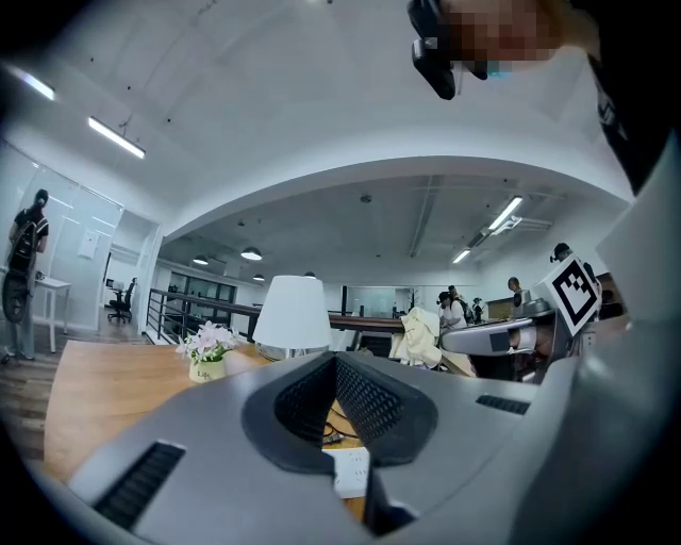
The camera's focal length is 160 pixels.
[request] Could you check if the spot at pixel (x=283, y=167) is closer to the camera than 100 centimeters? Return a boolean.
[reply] false
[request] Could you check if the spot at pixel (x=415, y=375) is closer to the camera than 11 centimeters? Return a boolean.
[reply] true
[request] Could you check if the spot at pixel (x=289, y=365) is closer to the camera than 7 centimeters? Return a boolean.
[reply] false
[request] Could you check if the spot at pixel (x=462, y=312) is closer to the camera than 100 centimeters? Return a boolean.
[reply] false
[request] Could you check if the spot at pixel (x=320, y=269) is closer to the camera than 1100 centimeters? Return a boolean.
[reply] true
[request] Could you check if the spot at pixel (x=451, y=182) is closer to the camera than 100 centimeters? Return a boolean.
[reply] false
